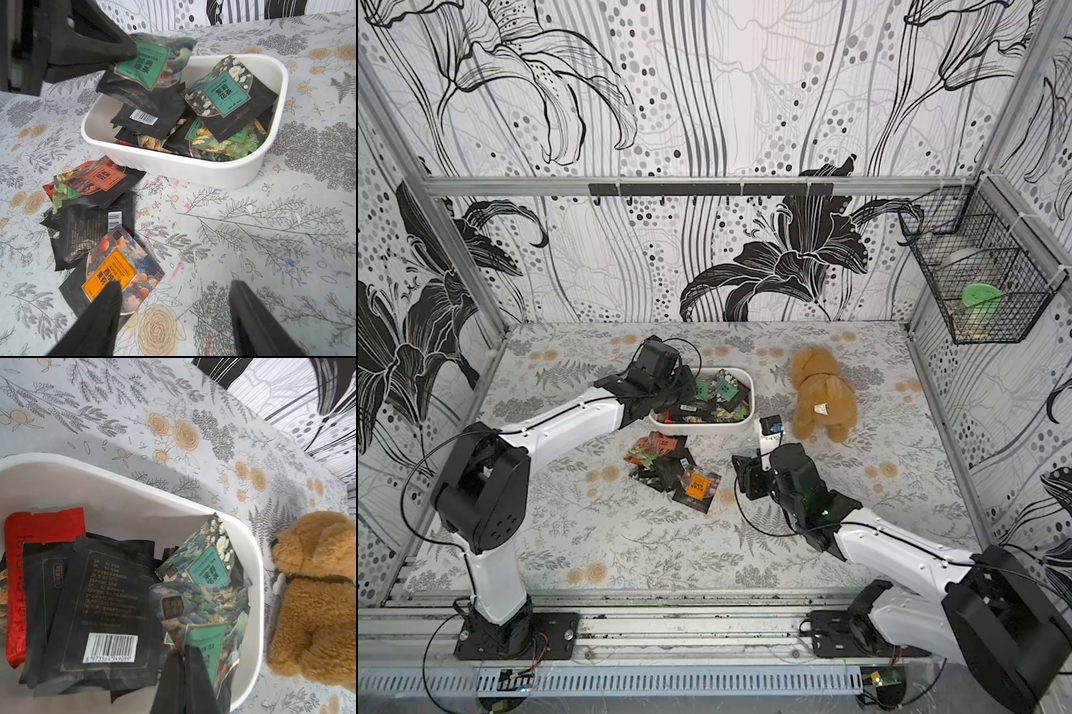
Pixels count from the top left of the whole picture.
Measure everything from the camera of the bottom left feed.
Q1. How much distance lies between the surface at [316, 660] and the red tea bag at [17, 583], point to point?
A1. 32 centimetres

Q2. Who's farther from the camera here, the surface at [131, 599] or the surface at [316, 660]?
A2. the surface at [316, 660]

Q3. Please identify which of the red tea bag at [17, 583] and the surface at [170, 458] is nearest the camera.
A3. the red tea bag at [17, 583]

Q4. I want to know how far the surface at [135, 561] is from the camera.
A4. 16 centimetres

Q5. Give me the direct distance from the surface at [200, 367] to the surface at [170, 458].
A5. 16 centimetres

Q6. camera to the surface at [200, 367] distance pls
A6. 32 centimetres

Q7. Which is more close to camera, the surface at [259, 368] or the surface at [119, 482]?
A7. the surface at [119, 482]

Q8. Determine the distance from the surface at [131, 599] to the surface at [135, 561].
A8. 3 centimetres

